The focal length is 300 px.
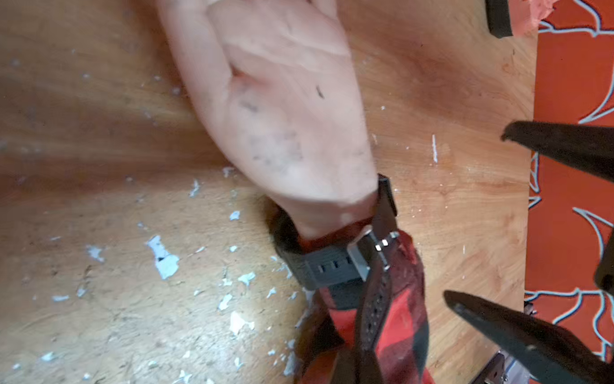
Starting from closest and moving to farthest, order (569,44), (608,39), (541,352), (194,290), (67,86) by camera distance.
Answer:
(541,352) → (67,86) → (194,290) → (608,39) → (569,44)

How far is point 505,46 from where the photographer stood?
1.350ft

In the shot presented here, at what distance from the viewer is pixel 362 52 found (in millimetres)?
226

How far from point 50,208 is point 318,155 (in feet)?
0.341

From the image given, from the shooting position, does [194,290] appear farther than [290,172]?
Yes

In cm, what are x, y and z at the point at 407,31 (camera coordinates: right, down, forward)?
(9.1, -13.4, 26.0)

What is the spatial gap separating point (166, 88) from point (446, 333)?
360 mm

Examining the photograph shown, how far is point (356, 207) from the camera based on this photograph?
0.522 feet

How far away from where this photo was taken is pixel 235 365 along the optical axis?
0.177 metres

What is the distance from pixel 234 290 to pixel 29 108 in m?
0.109

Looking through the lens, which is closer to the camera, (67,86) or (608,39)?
(67,86)

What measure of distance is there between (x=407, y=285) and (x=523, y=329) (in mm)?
57

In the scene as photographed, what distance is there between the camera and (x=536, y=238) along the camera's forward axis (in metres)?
0.601

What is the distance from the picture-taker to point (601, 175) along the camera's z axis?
121 mm

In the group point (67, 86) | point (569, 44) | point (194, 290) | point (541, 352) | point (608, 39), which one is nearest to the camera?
point (541, 352)

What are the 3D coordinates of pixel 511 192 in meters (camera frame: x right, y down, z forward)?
(0.350, 0.000, 0.464)

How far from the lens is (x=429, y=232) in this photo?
0.300 m

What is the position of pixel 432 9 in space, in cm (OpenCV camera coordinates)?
(12.5, -16.9, 28.3)

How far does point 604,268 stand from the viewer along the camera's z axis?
0.130 meters

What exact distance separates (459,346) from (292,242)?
32.1cm

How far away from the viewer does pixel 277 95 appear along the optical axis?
13.8 cm

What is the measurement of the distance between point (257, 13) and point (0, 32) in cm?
8.5

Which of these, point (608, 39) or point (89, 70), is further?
point (608, 39)
